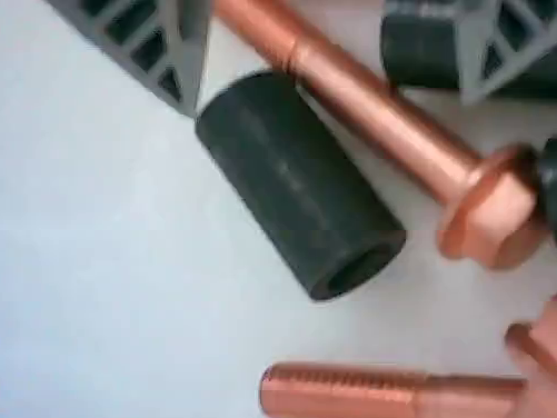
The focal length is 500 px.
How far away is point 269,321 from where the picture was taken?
0.587 feet

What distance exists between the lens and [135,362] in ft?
0.570

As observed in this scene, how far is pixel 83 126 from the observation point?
0.151 m

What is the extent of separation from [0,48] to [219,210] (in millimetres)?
79

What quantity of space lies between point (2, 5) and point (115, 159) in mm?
52

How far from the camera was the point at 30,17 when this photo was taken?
0.463 feet

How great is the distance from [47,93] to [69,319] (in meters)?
0.072

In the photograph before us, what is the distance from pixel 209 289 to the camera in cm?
17.2

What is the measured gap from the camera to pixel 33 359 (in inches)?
6.56

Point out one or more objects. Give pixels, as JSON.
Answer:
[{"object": "bolt", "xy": [379, 128]}]

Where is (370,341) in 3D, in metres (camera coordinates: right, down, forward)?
(0.033, 0.048, 0.185)

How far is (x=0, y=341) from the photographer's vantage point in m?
0.163

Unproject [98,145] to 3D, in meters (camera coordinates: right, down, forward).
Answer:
(-0.055, -0.019, 0.153)

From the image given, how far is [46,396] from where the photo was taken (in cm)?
17.0
